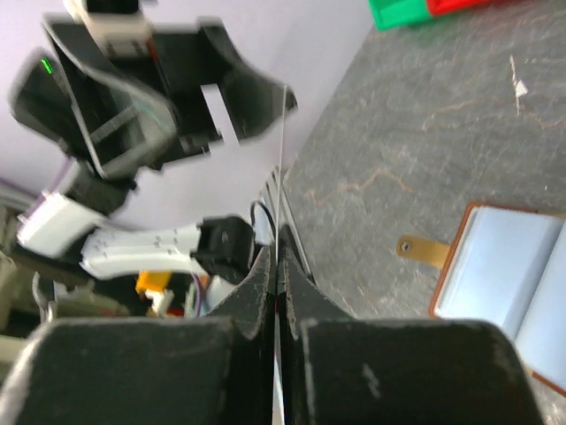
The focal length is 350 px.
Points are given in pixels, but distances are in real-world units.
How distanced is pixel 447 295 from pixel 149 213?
0.697 meters

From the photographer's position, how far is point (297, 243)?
569 millimetres

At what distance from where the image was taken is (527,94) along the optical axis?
285mm

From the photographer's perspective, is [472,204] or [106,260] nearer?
[472,204]

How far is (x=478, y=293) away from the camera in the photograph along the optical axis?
0.252 meters

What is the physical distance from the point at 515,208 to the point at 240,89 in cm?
22.7

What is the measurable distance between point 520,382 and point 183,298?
1.493 metres

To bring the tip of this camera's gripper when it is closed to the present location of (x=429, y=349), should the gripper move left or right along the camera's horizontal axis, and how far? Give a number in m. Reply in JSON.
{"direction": "right", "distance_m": 0.016}

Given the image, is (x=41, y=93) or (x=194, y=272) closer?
(x=41, y=93)

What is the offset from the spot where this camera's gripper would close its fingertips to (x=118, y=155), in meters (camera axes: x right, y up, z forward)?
(-0.102, 0.055, 0.070)

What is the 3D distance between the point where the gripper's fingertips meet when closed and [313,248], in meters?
0.373

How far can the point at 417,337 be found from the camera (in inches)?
1.30

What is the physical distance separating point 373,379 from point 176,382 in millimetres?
17

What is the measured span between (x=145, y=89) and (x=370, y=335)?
0.184m

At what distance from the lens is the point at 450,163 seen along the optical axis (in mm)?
335

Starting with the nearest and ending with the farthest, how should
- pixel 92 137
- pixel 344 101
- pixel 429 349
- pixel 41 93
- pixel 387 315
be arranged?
1. pixel 429 349
2. pixel 92 137
3. pixel 41 93
4. pixel 387 315
5. pixel 344 101

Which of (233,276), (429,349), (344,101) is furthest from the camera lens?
(344,101)

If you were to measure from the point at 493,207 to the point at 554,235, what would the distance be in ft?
0.204

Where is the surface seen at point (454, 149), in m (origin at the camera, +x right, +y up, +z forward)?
(0.169, 0.063, 0.337)

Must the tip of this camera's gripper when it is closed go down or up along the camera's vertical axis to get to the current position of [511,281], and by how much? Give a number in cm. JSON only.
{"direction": "down", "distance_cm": 2.8}

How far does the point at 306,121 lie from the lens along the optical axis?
2.435ft

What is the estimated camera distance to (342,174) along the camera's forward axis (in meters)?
0.516

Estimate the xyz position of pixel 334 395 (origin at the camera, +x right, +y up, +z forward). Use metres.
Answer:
(0.005, -0.016, 0.030)

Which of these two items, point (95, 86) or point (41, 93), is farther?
point (41, 93)

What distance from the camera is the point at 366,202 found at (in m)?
0.439

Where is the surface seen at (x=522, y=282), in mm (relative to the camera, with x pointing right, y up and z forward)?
(159, -45, 227)

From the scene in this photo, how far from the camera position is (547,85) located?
0.272 meters
